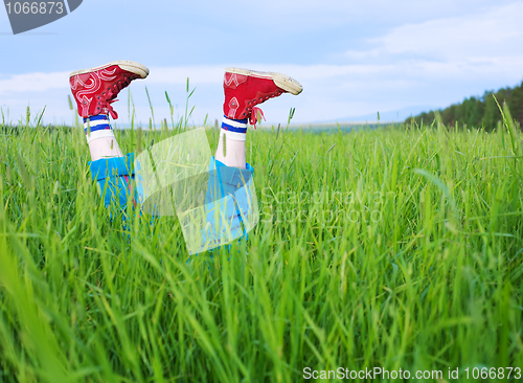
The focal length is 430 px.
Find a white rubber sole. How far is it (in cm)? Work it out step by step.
Position in the image: (122, 65)
Opposite edges: (69, 74), (146, 67)
Span in the image = sqrt((146 - 69)^2 + (74 - 67)^2) = 77 px
True span ≈ 24.3 cm
Distance = focal length * true span / span in the image = 430 * 24.3 / 77 = 135.7 cm
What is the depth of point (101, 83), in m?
1.350
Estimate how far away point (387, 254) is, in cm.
86.9
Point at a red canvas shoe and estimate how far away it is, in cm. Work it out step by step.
Position in the image: (103, 86)
Opposite edges: (76, 102), (143, 65)
Span in the image = sqrt((143 - 76)^2 + (102 - 65)^2) = 77 px
True span ≈ 24.2 cm
Distance = focal length * true span / span in the image = 430 * 24.2 / 77 = 135.1 cm
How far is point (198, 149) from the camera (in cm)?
125.6
